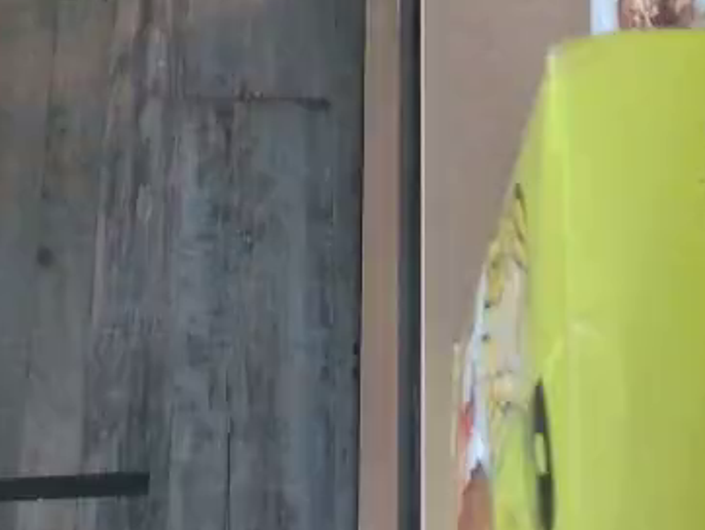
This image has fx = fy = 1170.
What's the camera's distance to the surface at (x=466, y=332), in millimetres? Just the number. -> 276
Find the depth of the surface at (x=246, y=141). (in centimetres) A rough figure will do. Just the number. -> 110
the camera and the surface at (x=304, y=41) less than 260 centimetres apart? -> yes
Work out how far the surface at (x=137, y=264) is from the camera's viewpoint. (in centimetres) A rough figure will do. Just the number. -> 106
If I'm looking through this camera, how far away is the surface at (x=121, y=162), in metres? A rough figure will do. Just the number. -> 1.09
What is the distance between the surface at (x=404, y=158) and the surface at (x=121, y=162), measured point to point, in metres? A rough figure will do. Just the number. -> 0.79
